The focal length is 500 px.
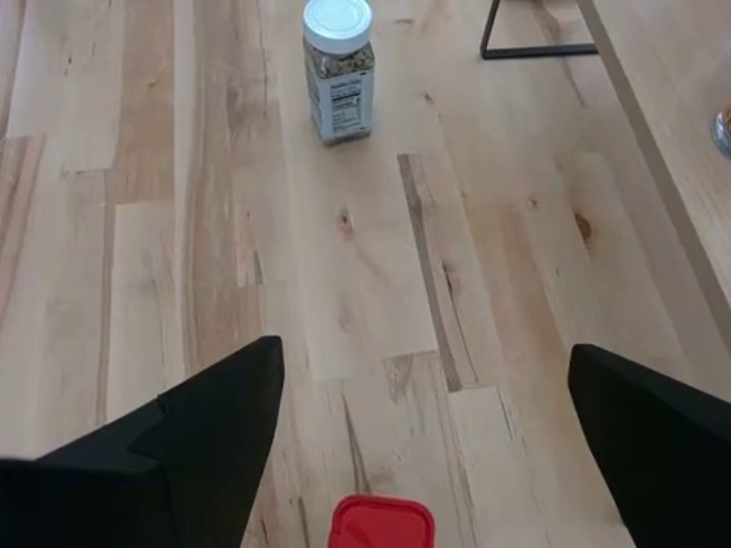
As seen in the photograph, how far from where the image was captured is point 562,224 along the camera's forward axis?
1.268ft

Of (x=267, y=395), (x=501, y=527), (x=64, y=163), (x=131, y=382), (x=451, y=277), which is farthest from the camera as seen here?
(x=64, y=163)

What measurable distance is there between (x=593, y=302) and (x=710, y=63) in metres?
0.169

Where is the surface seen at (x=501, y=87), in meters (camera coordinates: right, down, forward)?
(0.124, -0.168, 0.442)

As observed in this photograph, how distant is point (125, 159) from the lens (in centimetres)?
40.1

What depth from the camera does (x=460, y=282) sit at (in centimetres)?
36.4

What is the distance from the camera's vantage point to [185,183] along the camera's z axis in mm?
393

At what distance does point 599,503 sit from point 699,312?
0.164 m

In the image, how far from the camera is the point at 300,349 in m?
0.341

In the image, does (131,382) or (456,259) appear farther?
(456,259)

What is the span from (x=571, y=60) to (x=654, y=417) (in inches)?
18.41

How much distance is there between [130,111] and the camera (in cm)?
42.0

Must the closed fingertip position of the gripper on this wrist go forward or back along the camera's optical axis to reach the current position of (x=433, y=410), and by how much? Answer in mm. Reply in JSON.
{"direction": "forward", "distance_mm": 217}

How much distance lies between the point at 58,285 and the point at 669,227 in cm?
46.6

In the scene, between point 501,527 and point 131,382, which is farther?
point 131,382

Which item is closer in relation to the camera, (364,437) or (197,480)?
(197,480)

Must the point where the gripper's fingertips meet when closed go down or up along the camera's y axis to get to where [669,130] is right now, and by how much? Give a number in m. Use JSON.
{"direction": "up", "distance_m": 0.092}

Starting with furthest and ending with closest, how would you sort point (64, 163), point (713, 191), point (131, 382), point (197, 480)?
point (64, 163) → point (131, 382) → point (713, 191) → point (197, 480)

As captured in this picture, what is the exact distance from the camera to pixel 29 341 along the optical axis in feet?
1.112

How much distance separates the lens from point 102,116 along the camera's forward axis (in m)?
0.417

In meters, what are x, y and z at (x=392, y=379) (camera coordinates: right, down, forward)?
(0.018, 0.072, 0.334)

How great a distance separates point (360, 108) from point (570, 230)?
190 mm

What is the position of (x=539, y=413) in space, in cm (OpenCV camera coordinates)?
(11.7, 9.4, 32.7)

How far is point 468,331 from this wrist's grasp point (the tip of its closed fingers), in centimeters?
24.8

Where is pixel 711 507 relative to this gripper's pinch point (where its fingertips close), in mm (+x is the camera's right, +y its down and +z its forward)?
(33, 13, -43)

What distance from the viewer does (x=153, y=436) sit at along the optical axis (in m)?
0.064

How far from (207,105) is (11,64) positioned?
178mm
